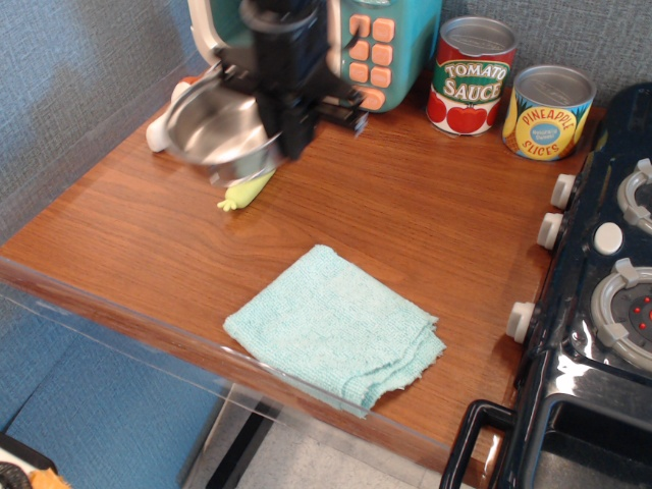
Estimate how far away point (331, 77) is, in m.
0.374
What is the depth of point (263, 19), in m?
0.333
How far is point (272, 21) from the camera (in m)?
0.332
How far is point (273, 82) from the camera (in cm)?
37.1
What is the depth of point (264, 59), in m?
0.360
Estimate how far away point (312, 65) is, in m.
0.378
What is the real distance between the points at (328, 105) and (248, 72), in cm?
5.3
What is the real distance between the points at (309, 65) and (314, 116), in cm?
3.1
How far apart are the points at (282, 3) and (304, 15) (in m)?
0.016
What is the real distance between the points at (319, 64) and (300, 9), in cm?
5.0
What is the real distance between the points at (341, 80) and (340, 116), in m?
0.021
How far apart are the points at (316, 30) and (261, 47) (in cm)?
3.6
